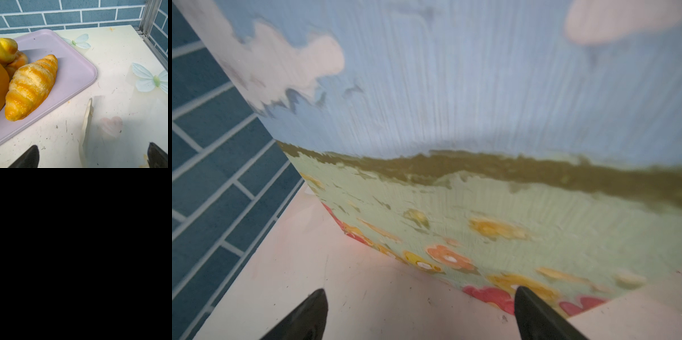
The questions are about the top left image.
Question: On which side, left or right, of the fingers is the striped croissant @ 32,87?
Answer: left

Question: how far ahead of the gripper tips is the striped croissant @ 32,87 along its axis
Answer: 10.0 cm

